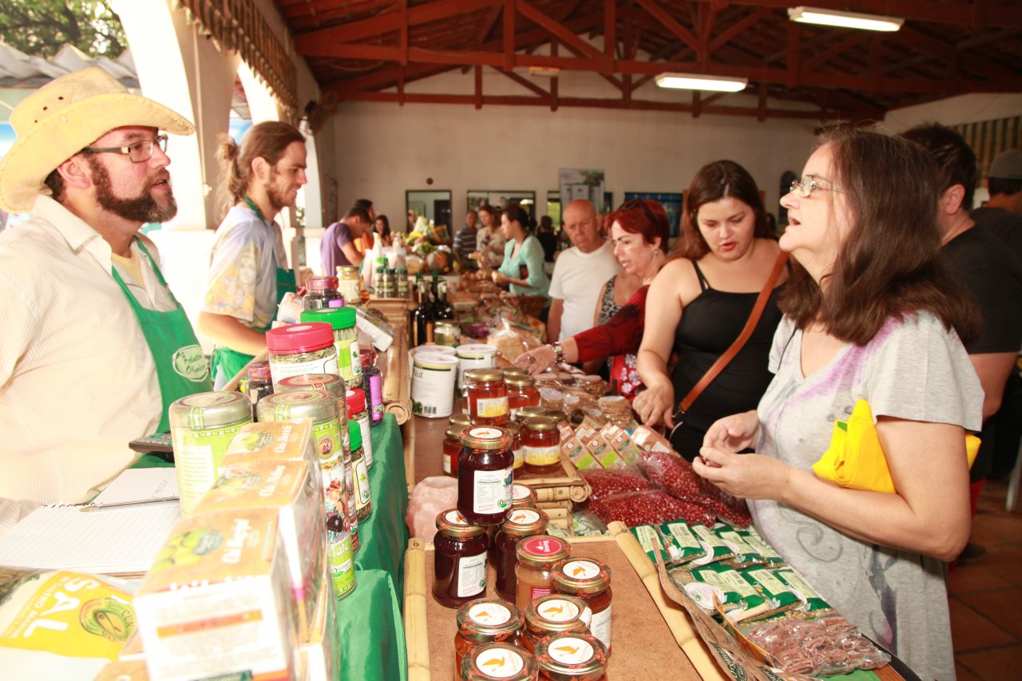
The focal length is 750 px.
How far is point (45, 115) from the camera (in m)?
1.227
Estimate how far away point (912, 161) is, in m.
1.107
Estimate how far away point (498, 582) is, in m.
0.941
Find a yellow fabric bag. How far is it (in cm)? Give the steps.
Position in the image: (864, 453)
Edges: (813, 465), (978, 447)
Span in the image = sqrt((978 - 813)^2 + (465 - 447)^2) = 166 px
True span ≈ 23.5 cm
Distance = focal length * true span / span in the image = 750 * 23.5 / 166 = 106.2 cm
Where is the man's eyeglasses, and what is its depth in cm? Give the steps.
Position in the image: (133, 148)
Edges: (82, 152), (166, 146)
Span in the image = sqrt((166 - 82)^2 + (152 - 146)^2) = 84 px
True span ≈ 15.4 cm
Distance = focal length * true span / span in the image = 750 * 15.4 / 84 = 137.5 cm
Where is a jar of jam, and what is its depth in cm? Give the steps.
Position in the image: (459, 560)
Edges: (456, 508), (459, 605)
Span in the image = sqrt((459 - 456)^2 + (605 - 508)^2) = 97 px
True span ≈ 11.6 cm
Distance = focal length * true span / span in the image = 750 * 11.6 / 97 = 89.7 cm
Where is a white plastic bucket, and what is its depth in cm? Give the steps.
Position in the image: (433, 385)
Edges: (431, 417), (434, 353)
Span in the image = sqrt((434 - 431)^2 + (417 - 353)^2) = 64 px
True span ≈ 14.9 cm
Distance = focal length * true span / span in the image = 750 * 14.9 / 64 = 174.6 cm
